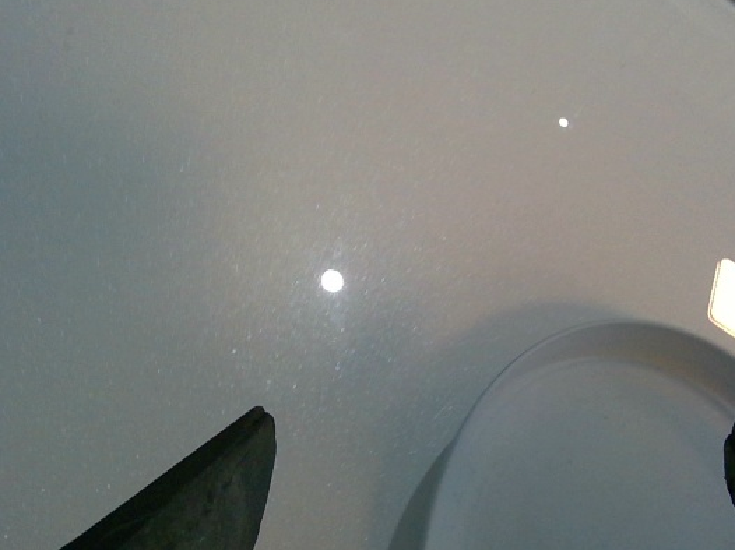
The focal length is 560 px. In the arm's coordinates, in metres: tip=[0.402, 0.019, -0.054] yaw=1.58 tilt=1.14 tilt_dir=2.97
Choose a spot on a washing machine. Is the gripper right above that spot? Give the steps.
Washing machine: at (442, 218)
Going straight down, the gripper lands at: (338, 545)
Error right in the image ≈ 0.031 m
Error up in the image ≈ 0.154 m
Image right, in the arm's axes = (cos(yaw), sin(yaw)) = (cos(1.58), sin(1.58)) = (-0.009, 1.000)
Image up, in the arm's axes = (-sin(yaw), cos(yaw)) = (-1.000, -0.009)
Move = error right × image right + error up × image up = 0.031 × (-0.009, 1.000) + 0.154 × (-1.000, -0.009) = (-0.154, 0.030) m
Goal = tip + move = (0.402, 0.019) + (-0.154, 0.030) = (0.248, 0.049) m
Length of the move = √((-0.154)² + 0.030²) = 0.157 m
Lined up (within 0.02 m)? 0.157 ≥ 0.02, so no
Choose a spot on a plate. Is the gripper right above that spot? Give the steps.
Plate: at (581, 521)
Going straight down, the gripper lands at: (338, 545)
Error right in the image ≈ 0.097 m
Error up in the image ≈ 0.016 m
Image right, in the arm's axes = (cos(yaw), sin(yaw)) = (cos(1.58), sin(1.58)) = (-0.009, 1.000)
Image up, in the arm's axes = (-sin(yaw), cos(yaw)) = (-1.000, -0.009)
Move = error right × image right + error up × image up = 0.097 × (-0.009, 1.000) + 0.016 × (-1.000, -0.009) = (-0.017, 0.097) m
Goal = tip + move = (0.402, 0.019) + (-0.017, 0.097) = (0.385, 0.116) m
Length of the move = √((-0.017)² + 0.097²) = 0.098 m
Lined up (within 0.02 m)? 0.098 ≥ 0.02, so no
